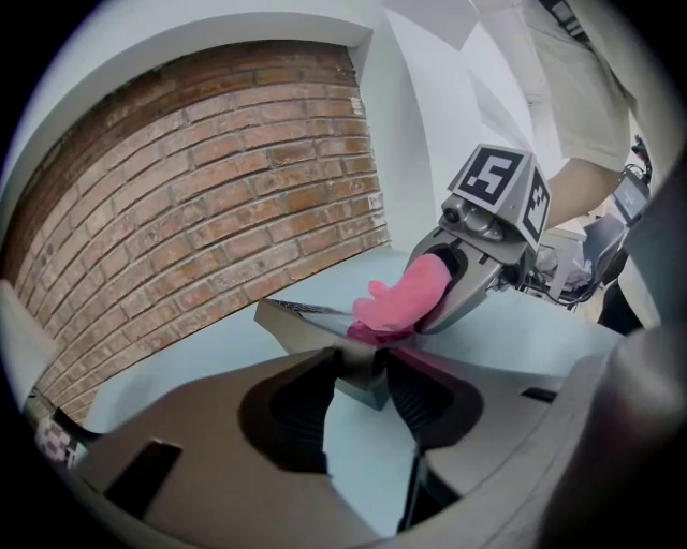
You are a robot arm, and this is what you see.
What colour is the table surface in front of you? The table surface is pale blue.
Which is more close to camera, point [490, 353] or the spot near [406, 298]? the spot near [406, 298]
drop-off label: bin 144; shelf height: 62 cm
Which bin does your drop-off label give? The drop-off label gives bin 144.
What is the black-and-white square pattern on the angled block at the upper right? A fiducial marker
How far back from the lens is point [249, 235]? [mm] 342 millimetres
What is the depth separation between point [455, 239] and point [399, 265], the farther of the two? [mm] 258 millimetres
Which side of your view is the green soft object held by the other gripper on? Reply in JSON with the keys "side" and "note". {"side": "right of centre", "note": "The soft object at the other gripper is pink, not green."}
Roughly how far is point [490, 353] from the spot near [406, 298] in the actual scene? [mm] 181 millimetres
